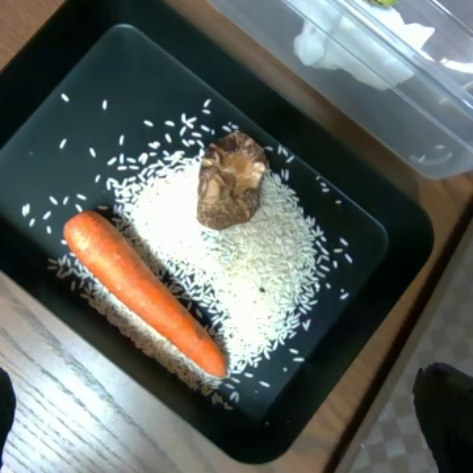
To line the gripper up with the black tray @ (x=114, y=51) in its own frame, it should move 7.0 cm to the left and 5.8 cm up.
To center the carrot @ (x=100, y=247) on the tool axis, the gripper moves 6.8 cm to the left and 4.5 cm down.
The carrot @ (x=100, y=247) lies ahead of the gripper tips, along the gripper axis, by 15.3 cm.
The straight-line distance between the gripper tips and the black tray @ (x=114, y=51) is 26.7 cm.
